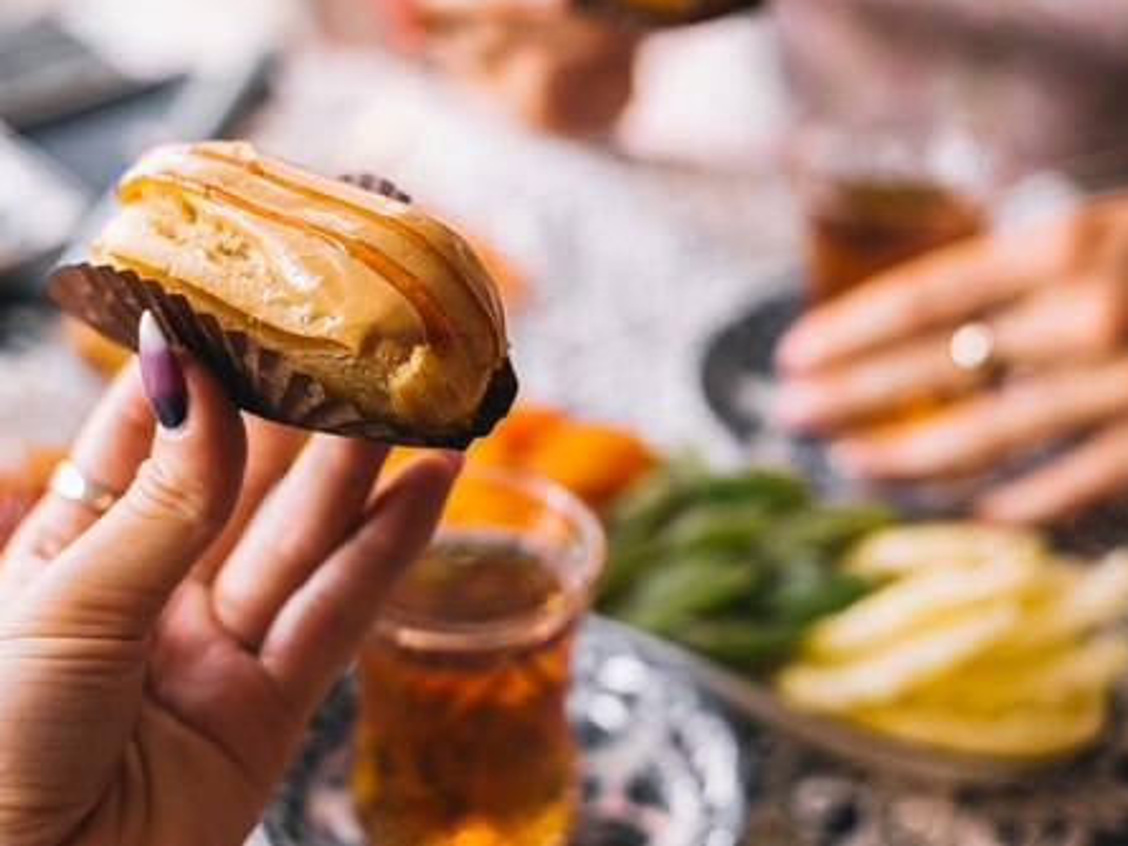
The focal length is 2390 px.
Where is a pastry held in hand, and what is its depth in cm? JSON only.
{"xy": [302, 295], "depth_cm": 45.9}
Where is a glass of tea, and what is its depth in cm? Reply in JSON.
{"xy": [888, 208], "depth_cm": 74.5}
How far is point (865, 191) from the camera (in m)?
0.752
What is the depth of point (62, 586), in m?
0.457
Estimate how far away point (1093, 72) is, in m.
0.928
